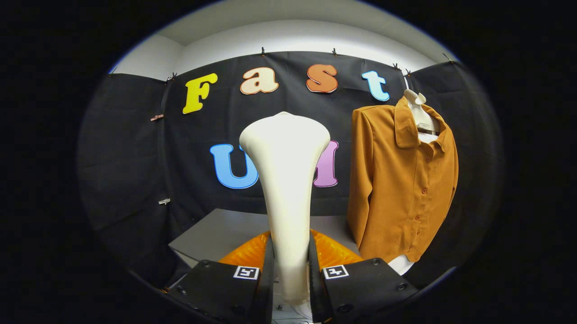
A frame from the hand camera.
[request] Estimate the camera's range to the cream-white garment steamer near (285, 180).
(A) 2.3 in
(B) 4.4 in
(C) 8.7 in
[reply] (B)
[request] Is the spot at pixel (282, 160) farther from the camera than the orange-brown buttoned shirt near (401, 180), or is it the other way around?
(A) the orange-brown buttoned shirt near (401, 180)
(B) the spot at pixel (282, 160)
[reply] (A)
[request] hey which is further back, the grey table near (216, 234) or the spot at pixel (395, 208)
(A) the spot at pixel (395, 208)
(B) the grey table near (216, 234)
[reply] (B)
[request] Give an estimate of the distance between the spot at pixel (282, 160) and the orange-brown buttoned shirt near (401, 180).
(A) 13.2 in
(B) 28.8 in
[reply] (A)
